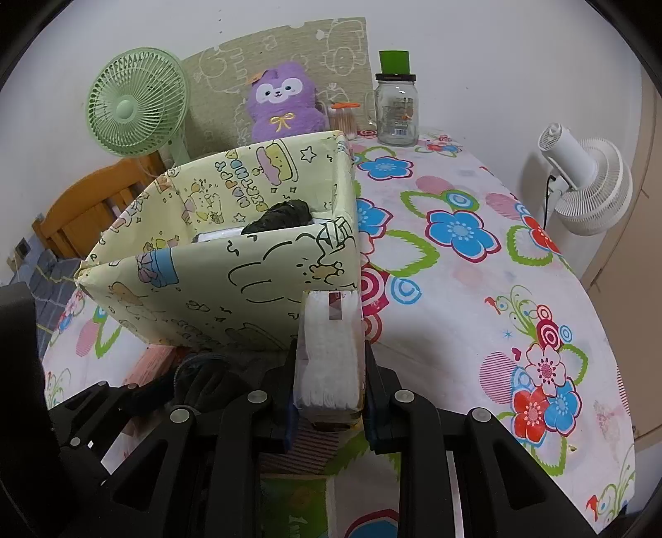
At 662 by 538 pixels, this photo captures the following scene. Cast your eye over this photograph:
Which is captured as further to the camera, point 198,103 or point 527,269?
point 198,103

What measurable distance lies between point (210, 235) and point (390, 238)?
0.650 feet

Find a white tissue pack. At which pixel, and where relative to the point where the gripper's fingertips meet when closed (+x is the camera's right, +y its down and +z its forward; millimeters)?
(331, 356), offset (0, -10, -41)

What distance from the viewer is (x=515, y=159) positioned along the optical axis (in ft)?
1.66

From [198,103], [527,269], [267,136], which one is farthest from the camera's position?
[198,103]

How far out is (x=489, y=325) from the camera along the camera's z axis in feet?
0.53

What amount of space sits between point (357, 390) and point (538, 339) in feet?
0.53

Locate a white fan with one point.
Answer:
(588, 186)

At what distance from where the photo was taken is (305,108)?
0.38 m

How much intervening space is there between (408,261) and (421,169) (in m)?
0.20

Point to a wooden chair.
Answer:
(91, 199)

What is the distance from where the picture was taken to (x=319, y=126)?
1.340ft

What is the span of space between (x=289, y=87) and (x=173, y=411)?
509mm

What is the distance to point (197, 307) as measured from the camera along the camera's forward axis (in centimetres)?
12.8

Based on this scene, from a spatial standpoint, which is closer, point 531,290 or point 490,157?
point 531,290

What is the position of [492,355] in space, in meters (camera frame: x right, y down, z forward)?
(0.113, 0.050, 0.146)

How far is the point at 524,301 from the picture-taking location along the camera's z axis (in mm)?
168

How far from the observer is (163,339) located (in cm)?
16.8

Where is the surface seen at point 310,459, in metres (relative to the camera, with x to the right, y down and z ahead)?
(-0.011, 0.103, 0.123)

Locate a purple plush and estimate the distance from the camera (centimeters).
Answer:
(286, 104), 37.1 centimeters

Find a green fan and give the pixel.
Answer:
(133, 104)

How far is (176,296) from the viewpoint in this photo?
0.397 ft
